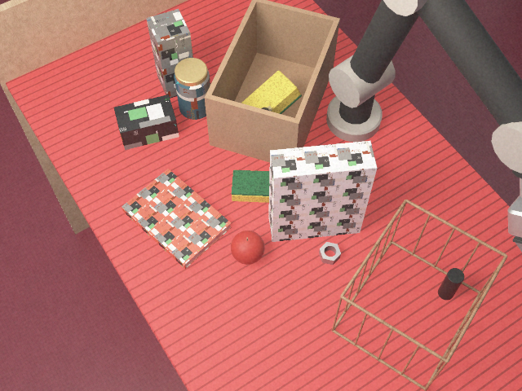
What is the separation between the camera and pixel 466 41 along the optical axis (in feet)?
3.754

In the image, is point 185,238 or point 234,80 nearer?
point 185,238

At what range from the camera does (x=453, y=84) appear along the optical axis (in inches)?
104.14

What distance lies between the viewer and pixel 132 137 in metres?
1.532

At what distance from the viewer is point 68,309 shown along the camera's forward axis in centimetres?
219.1

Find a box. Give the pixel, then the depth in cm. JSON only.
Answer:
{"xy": [169, 46], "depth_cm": 149.3}

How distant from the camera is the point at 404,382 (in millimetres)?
1303

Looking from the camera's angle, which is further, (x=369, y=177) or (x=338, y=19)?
(x=338, y=19)

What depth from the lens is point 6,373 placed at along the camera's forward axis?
2089mm

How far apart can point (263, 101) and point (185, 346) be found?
0.555 m

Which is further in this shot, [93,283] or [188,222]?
[93,283]

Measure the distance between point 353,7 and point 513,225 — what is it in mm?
1788

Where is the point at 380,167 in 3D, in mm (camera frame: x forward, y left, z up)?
(1541, -262, 62)

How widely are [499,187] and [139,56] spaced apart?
1358mm

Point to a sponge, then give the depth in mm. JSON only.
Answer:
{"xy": [250, 186], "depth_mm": 1478}

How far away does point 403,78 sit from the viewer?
2659mm

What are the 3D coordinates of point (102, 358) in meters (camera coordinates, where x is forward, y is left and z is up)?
(2.111, 0.476, -0.491)

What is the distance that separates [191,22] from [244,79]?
0.758 feet

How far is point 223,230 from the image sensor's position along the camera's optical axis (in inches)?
57.02
